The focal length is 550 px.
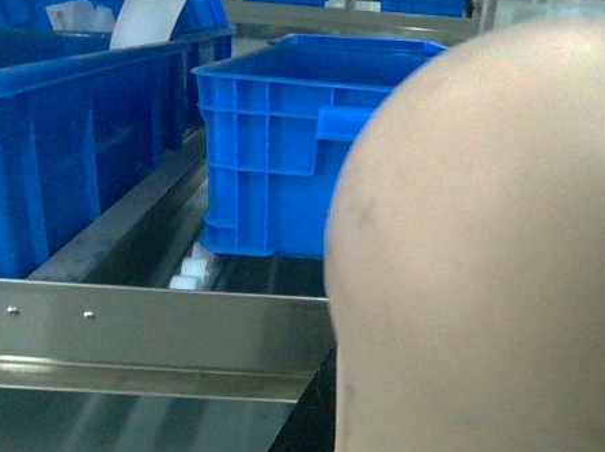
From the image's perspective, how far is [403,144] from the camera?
68mm

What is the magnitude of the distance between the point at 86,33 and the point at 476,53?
0.876 meters

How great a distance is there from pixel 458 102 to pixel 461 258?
0.019m

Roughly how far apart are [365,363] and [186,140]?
2.443 ft

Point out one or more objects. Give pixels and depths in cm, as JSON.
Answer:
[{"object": "cream tray", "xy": [544, 302], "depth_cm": 5.5}]

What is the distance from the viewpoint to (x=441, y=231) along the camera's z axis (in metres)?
0.061

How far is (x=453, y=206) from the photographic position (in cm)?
6.0

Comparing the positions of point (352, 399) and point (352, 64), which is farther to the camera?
point (352, 64)

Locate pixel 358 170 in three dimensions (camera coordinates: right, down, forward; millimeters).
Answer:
(8, -8, 75)

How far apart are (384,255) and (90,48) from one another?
86.1 centimetres

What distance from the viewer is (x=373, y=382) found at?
0.229 ft

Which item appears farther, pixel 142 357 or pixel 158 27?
pixel 158 27

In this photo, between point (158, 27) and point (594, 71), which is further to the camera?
point (158, 27)

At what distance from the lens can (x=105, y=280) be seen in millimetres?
472

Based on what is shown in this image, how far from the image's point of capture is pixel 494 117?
6.1 cm

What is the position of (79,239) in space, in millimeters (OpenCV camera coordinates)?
(-189, 12, 487)

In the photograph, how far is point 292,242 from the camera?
19.37 inches

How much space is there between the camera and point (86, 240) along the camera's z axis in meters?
0.485
